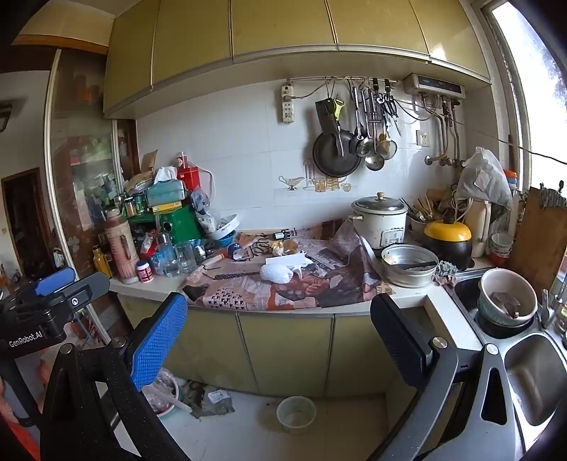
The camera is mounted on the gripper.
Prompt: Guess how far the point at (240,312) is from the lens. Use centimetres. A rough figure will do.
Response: Maybe 71 cm.

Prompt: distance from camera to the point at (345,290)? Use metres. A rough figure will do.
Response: Roughly 0.66 m.

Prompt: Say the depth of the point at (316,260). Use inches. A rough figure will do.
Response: The depth is 34 in.

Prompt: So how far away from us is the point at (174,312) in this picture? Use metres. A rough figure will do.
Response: I'd say 0.10 m.

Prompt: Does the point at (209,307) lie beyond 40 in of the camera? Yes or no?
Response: No

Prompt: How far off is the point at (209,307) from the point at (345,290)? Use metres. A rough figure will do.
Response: ~0.45 m

